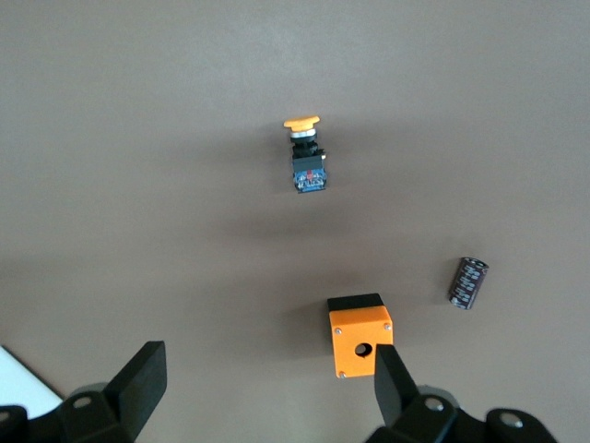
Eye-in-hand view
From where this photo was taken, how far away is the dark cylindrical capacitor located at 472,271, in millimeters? 446
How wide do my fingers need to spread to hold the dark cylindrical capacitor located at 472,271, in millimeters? 30
